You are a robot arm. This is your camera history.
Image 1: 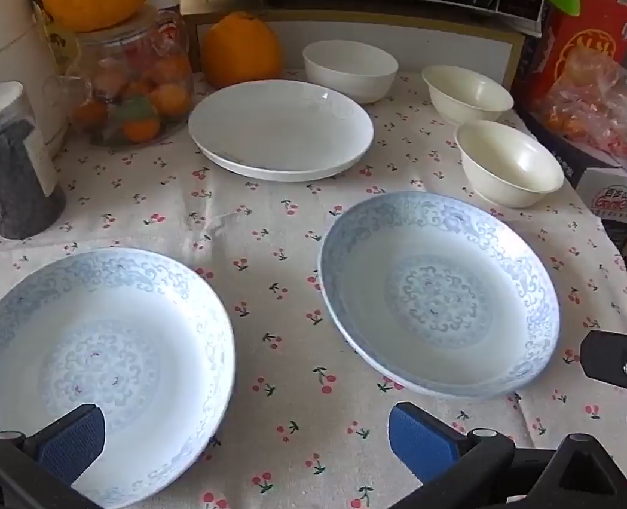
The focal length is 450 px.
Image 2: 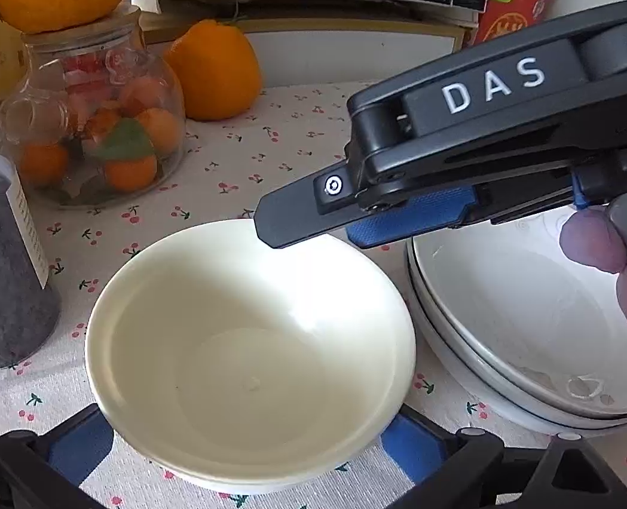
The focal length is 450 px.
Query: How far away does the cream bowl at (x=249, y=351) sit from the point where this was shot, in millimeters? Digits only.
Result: 173
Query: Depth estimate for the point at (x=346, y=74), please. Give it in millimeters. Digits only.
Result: 544
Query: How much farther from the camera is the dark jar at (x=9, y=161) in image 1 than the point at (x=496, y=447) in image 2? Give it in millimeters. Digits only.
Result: 183
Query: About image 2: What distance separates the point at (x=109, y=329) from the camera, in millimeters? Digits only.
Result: 141
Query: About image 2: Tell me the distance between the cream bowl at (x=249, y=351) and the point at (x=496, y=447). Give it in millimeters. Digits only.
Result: 108
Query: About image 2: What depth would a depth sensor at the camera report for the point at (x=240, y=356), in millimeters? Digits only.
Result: 171
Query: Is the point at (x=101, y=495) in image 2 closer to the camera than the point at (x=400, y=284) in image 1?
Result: yes
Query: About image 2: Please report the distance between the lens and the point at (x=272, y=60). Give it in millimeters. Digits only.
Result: 482
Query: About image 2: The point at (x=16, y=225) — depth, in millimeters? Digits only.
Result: 159
